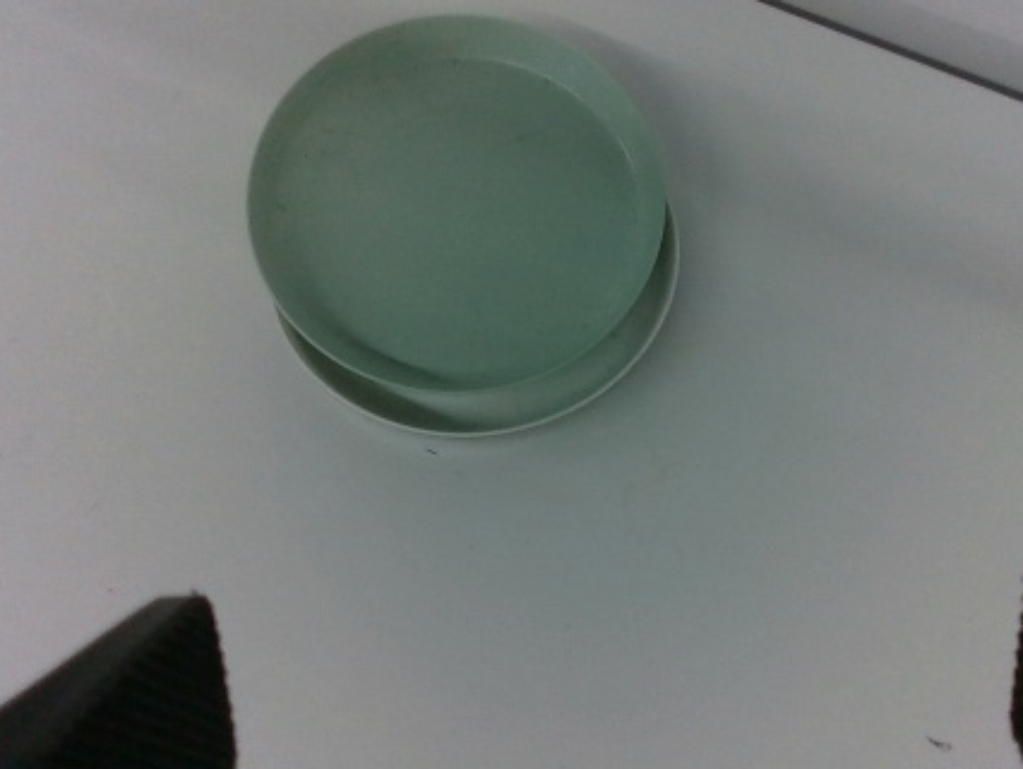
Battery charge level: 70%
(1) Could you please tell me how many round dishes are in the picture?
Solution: Two round dishes.
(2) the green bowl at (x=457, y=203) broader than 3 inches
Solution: Yes
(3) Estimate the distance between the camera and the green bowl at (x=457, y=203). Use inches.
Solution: Approximately 20.5 inches
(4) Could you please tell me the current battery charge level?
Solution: The battery charge level is 70%.
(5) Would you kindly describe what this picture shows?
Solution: Two shallow, round green dishes are stacked slightly off-centre on a pale surface, with dark gripper fingers at the lower edges of the view.
